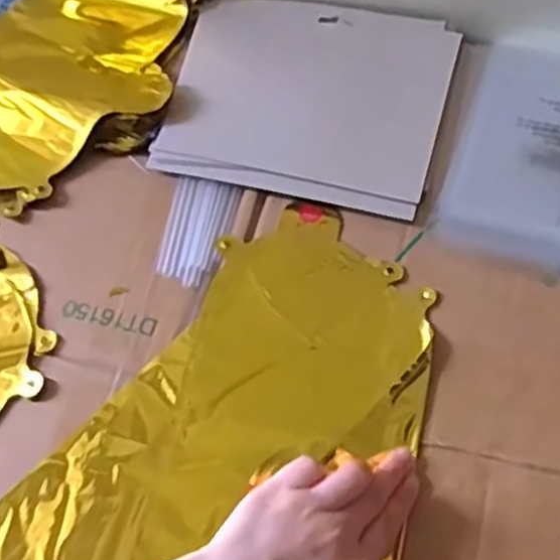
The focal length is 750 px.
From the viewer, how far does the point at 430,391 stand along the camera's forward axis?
456 mm

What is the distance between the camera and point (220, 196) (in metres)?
0.540

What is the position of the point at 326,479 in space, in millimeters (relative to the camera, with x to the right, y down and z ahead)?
(25, 106, 388)

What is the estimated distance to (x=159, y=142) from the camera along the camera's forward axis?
1.850ft

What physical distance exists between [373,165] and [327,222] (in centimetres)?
5.9

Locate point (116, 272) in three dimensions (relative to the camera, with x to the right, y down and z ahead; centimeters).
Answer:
(-11.1, -0.4, 51.5)

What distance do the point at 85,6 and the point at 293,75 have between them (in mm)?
209

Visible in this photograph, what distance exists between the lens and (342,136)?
0.563 metres

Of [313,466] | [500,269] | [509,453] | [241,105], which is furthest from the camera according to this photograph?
[241,105]

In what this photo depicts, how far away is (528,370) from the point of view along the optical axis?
464mm

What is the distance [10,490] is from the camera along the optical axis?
43.7cm

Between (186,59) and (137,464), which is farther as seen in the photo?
(186,59)

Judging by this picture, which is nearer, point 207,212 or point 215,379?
point 215,379

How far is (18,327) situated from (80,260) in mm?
63

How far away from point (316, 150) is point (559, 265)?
18.9 cm

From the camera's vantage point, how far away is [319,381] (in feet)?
1.533

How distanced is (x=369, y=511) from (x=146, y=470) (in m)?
0.138

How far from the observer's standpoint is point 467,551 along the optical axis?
409mm

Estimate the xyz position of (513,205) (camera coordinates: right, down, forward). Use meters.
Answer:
(0.160, -0.050, 0.523)

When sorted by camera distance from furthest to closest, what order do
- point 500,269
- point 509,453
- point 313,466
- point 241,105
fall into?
1. point 241,105
2. point 500,269
3. point 509,453
4. point 313,466

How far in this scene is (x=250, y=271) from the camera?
505 millimetres

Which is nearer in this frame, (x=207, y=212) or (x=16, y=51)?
(x=207, y=212)

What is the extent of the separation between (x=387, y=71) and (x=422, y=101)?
38 millimetres
